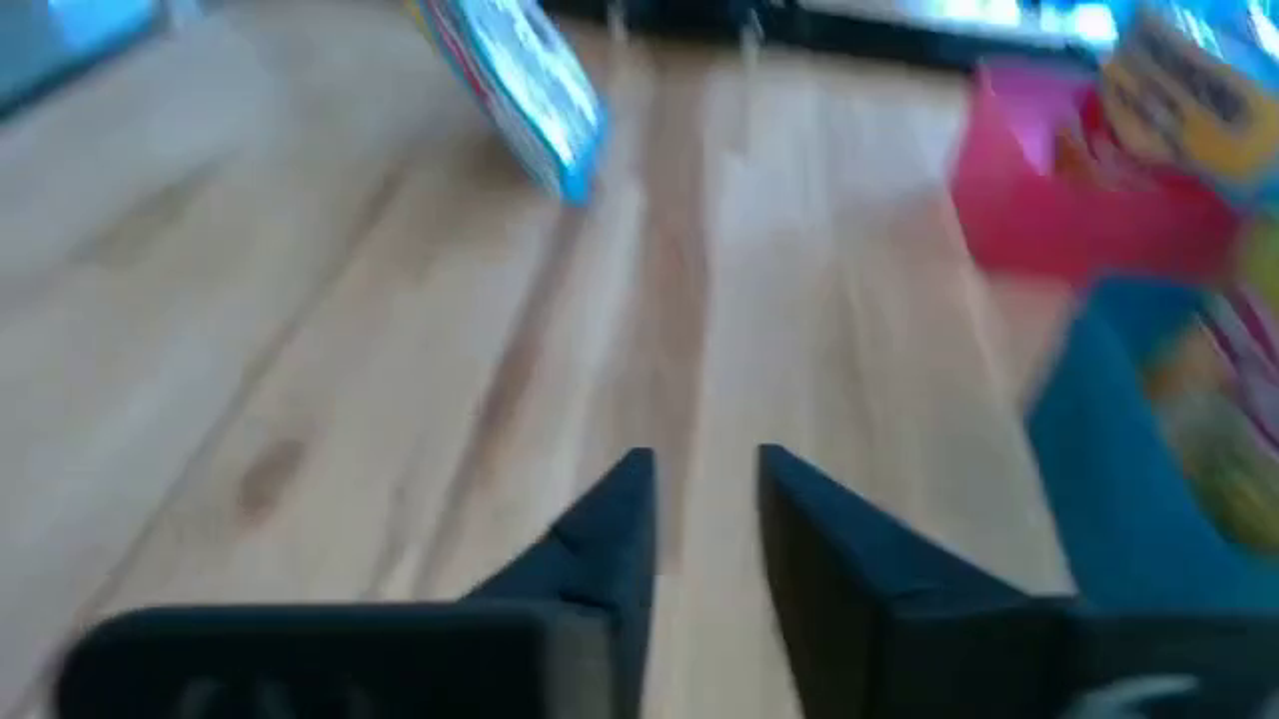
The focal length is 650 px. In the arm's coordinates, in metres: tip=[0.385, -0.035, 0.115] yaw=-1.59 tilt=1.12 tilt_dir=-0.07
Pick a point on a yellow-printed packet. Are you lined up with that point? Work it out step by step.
Yellow-printed packet: pixel (1184, 86)
Going straight down, the gripper lands at: (643, 696)
Gap right in the picture ≈ 0.253 m
Gap up in the picture ≈ 0.256 m
Picture right, in the arm's axes = (cos(yaw), sin(yaw)) = (cos(-1.59), sin(-1.59)) = (-0.019, -1.000)
Picture up, in the arm's axes = (-sin(yaw), cos(yaw)) = (1.000, -0.019)
Move = gap right × picture right + gap up × picture up = 0.253 × (-0.019, -1.000) + 0.256 × (1.000, -0.019) = (0.251, -0.258) m
New position = tip + move = (0.385, -0.035) + (0.251, -0.258) = (0.636, -0.293) m
Length of the move = √(0.251² + (-0.258)²) = 0.360 m
Lined up (within 0.02 m)? 0.360 ≥ 0.02, so no
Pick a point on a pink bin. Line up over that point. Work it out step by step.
Pink bin: pixel (1070, 184)
Going straight down, the gripper lands at: (643, 696)
Gap right in the picture ≈ 0.210 m
Gap up in the picture ≈ 0.231 m
Picture right, in the arm's axes = (cos(yaw), sin(yaw)) = (cos(-1.59), sin(-1.59)) = (-0.019, -1.000)
Picture up, in the arm's axes = (-sin(yaw), cos(yaw)) = (1.000, -0.019)
Move = gap right × picture right + gap up × picture up = 0.210 × (-0.019, -1.000) + 0.231 × (1.000, -0.019) = (0.227, -0.214) m
New position = tip + move = (0.385, -0.035) + (0.227, -0.214) = (0.612, -0.249) m
Length of the move = √(0.227² + (-0.214)²) = 0.312 m
Lined up before the move (within 0.02 m)? 0.312 ≥ 0.02, so no
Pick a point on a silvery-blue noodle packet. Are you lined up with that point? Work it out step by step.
Silvery-blue noodle packet: pixel (514, 86)
Going straight down, the gripper lands at: (643, 696)
Gap right in the picture ≈ -0.078 m
Gap up in the picture ≈ 0.274 m
Picture right, in the arm's axes = (cos(yaw), sin(yaw)) = (cos(-1.59), sin(-1.59)) = (-0.019, -1.000)
Picture up, in the arm's axes = (-sin(yaw), cos(yaw)) = (1.000, -0.019)
Move = gap right × picture right + gap up × picture up = -0.078 × (-0.019, -1.000) + 0.274 × (1.000, -0.019) = (0.275, 0.073) m
New position = tip + move = (0.385, -0.035) + (0.275, 0.073) = (0.660, 0.038) m
Length of the move = √(0.275² + 0.073²) = 0.285 m
Lined up (within 0.02 m)? 0.285 ≥ 0.02, so no
